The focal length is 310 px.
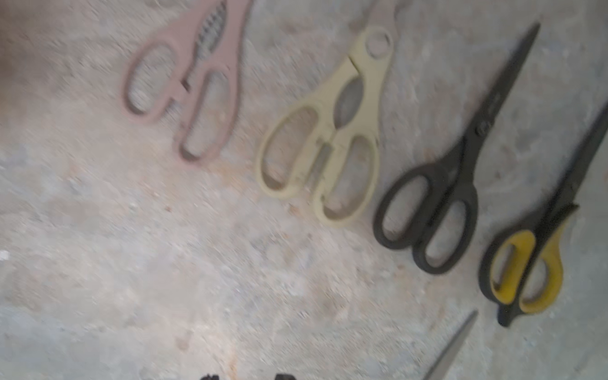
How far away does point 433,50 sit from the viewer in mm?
241

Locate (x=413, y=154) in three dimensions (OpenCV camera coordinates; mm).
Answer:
(76, -23, 243)

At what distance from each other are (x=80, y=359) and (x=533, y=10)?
0.399 metres

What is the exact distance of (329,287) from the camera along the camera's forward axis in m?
0.235

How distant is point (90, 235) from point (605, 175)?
386 mm

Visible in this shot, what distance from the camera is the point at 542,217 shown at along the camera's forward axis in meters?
0.264

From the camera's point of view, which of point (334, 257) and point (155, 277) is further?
point (334, 257)

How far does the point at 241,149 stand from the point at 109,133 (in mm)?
90

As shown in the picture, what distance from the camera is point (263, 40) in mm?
210

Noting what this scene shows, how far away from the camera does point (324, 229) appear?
0.231m

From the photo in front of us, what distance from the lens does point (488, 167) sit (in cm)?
25.8

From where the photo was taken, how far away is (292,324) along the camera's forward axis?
0.229m

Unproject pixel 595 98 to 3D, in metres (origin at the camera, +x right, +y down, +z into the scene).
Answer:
(0.209, -0.062, 0.274)

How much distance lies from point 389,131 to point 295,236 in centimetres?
9.8

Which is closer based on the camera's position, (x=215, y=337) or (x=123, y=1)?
(x=123, y=1)

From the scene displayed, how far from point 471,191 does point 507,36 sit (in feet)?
0.345

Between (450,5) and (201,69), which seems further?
(450,5)

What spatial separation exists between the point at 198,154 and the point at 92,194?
7.7 centimetres

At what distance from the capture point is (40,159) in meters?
0.177

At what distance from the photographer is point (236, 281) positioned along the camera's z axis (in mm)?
216

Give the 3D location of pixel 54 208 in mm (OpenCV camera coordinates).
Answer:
(-169, 11, 181)
